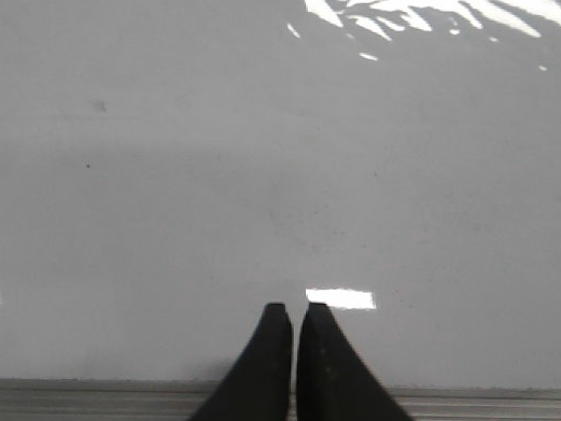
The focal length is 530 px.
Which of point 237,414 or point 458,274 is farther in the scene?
point 458,274

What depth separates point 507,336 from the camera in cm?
14.7

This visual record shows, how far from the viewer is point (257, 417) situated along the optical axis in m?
0.073

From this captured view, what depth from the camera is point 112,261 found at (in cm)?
14.9

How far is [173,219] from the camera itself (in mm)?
150

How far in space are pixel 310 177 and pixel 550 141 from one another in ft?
0.236

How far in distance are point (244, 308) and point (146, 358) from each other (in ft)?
0.096

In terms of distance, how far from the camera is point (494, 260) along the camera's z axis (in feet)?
0.491

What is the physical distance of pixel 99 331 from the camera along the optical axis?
149 millimetres

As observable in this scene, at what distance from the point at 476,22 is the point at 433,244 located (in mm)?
70

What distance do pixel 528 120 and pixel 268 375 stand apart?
0.116 m

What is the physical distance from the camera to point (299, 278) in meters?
0.149

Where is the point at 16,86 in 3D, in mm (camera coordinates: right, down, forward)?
(-75, -35, 155)

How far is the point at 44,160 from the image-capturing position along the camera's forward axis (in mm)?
152

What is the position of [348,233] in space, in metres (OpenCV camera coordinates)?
(0.019, 0.006, 0.149)

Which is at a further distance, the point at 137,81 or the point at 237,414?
the point at 137,81

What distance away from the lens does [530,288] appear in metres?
0.149

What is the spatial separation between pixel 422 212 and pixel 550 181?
0.129 ft

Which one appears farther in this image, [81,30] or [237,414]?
[81,30]

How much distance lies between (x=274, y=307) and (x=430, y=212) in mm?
62

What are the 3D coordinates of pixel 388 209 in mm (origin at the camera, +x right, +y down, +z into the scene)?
(30, 0, 149)
